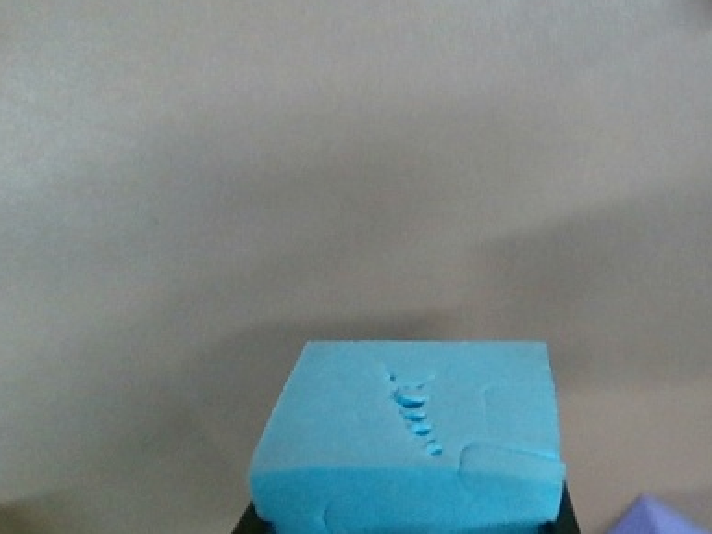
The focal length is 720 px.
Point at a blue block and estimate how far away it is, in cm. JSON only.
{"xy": [409, 468], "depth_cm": 12.6}
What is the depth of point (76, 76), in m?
0.233
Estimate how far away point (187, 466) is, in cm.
27.2
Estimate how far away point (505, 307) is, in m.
0.259
